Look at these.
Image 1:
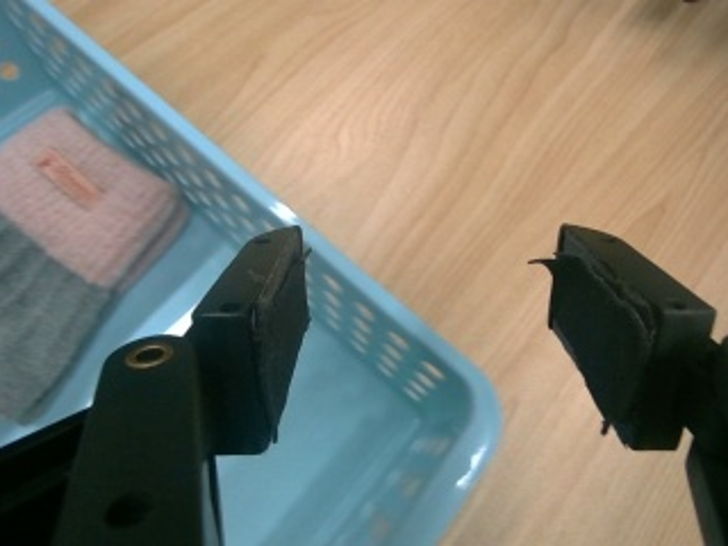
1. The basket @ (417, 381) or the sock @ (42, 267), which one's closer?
the basket
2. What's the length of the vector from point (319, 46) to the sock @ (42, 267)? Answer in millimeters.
I get 191 mm.
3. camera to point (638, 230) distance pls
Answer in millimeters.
257 mm from the camera.
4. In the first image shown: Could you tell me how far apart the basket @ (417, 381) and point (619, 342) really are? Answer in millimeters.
~111 mm
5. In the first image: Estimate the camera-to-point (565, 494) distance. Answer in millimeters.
Depth: 211 mm.
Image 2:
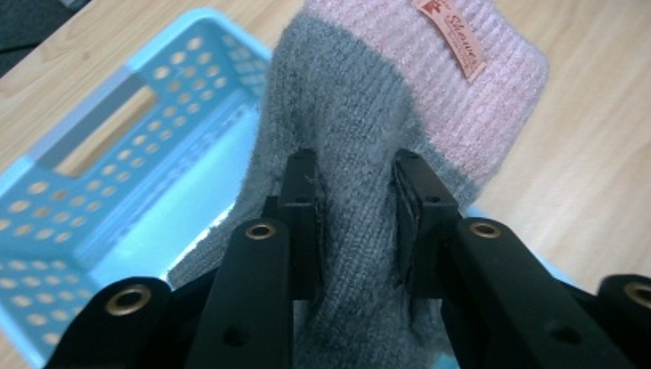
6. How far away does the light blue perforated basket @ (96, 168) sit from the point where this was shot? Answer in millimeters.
About 241 mm.
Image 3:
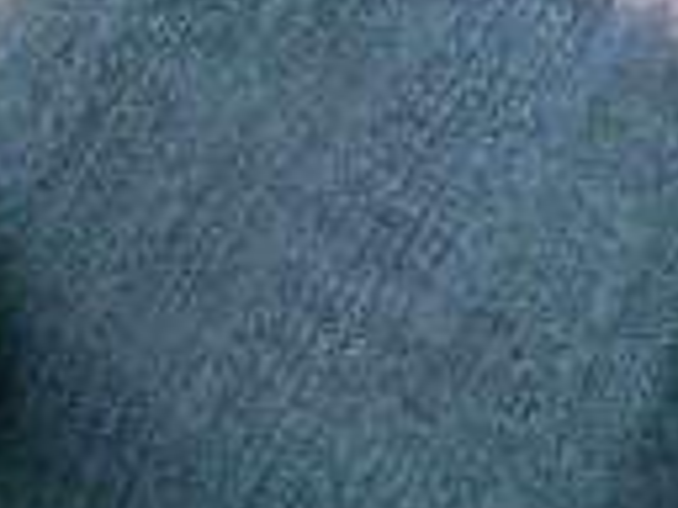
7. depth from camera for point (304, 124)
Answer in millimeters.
Its depth is about 102 mm.
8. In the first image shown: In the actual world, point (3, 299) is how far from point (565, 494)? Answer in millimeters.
Best guess: 253 mm.
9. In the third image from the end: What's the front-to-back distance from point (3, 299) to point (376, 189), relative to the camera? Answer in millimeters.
Approximately 50 mm.
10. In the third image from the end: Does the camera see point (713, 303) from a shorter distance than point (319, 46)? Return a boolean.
true
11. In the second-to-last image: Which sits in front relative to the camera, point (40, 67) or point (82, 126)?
Point (82, 126) is nearer the lens.
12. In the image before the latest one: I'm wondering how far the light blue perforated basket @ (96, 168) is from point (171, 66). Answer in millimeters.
It's about 88 mm.
